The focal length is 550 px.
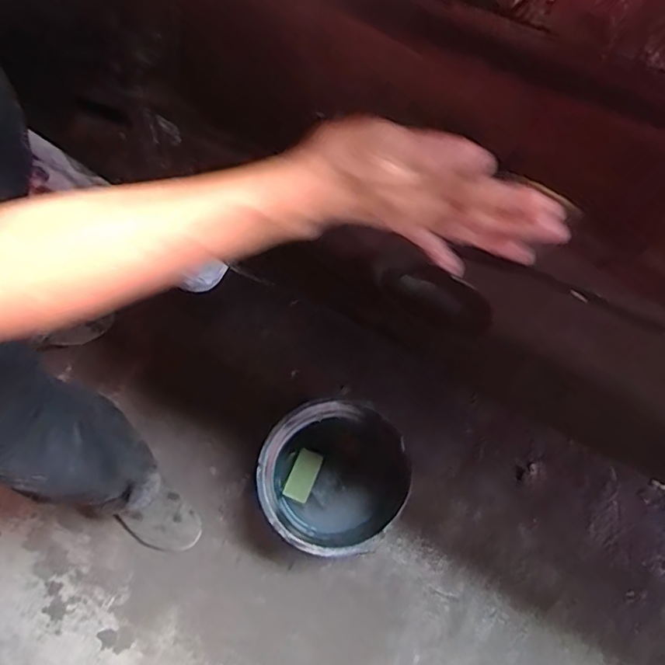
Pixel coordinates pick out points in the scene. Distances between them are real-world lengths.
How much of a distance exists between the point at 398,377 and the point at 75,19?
0.910 m

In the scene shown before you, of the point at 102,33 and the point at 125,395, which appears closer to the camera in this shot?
the point at 102,33

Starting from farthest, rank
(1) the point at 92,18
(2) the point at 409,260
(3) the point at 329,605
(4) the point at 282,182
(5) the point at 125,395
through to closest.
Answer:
(5) the point at 125,395 → (3) the point at 329,605 → (2) the point at 409,260 → (1) the point at 92,18 → (4) the point at 282,182

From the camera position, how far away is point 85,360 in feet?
3.722

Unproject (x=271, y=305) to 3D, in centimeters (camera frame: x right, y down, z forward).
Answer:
(-14.2, -6.3, 128.8)

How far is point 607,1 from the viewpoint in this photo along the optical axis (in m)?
0.305

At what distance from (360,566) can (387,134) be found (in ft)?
2.926

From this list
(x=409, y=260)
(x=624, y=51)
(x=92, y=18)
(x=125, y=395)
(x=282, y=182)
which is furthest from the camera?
(x=125, y=395)

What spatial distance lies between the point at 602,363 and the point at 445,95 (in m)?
0.508

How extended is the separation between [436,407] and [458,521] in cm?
23.8

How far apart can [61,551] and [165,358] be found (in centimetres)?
42.7

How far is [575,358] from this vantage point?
76.0 cm

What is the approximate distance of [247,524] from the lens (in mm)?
1103

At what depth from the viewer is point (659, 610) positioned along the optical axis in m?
1.023

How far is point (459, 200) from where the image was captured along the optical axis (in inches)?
16.25

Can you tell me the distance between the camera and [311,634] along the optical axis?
1010mm

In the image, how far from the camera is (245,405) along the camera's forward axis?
1248 mm

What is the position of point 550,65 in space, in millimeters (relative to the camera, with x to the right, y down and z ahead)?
(137, -168, 347)

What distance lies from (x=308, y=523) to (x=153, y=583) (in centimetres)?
31.5

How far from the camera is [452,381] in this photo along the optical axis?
120.2 centimetres

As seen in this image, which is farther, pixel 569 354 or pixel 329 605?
pixel 329 605

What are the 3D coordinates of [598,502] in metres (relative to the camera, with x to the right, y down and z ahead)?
(0.536, 0.342, 1.111)

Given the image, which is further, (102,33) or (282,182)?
(102,33)
